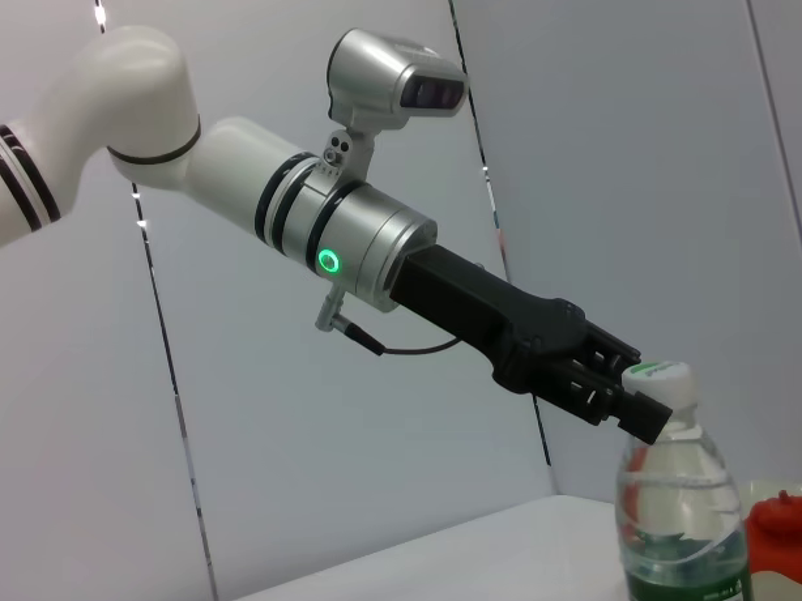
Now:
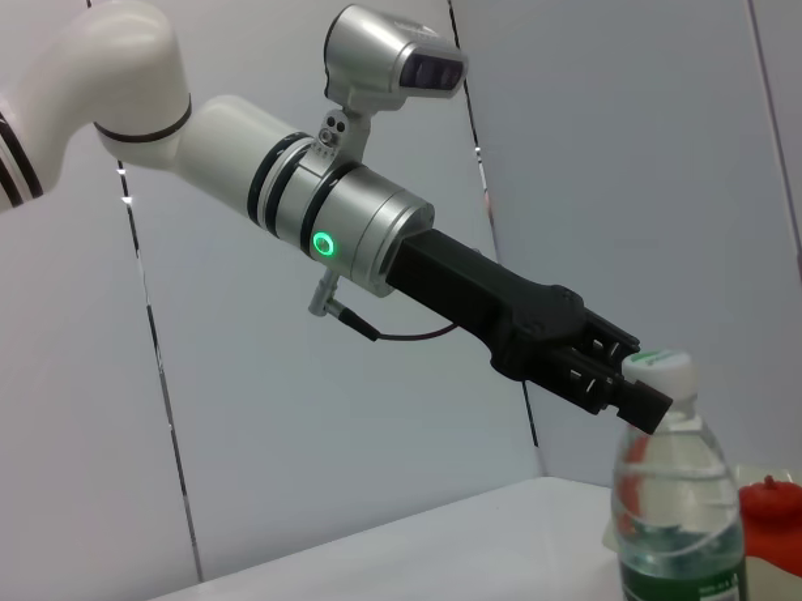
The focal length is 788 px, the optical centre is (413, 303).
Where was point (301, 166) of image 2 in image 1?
[306, 185]
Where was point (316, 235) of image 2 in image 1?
[322, 253]
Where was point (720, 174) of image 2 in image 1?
[727, 188]
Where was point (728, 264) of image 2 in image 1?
[736, 278]
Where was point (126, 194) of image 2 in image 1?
[140, 216]
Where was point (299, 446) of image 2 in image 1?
[311, 464]
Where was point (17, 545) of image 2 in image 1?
[31, 564]
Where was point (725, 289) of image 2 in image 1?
[734, 303]
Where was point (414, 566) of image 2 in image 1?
[426, 584]
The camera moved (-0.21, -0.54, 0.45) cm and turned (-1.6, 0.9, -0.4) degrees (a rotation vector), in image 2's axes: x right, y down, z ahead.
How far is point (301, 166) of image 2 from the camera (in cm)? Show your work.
Match in image 1: (306, 185)
Lens distortion: small
With the camera's turn undone = (306, 185) rotated by (1.6, -0.9, 0.4) degrees = (294, 161)
Parallax in x = 294 - 301 = -7 px, too small to triangulate
Estimated depth ≈ 42.6 cm
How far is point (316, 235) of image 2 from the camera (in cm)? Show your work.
Match in image 1: (322, 253)
Lens distortion: small
With the camera's turn undone = (322, 253) rotated by (1.6, -0.9, 0.4) degrees = (310, 230)
Parallax in x = 310 - 316 = -6 px, too small to triangulate
Estimated depth ≈ 42.6 cm
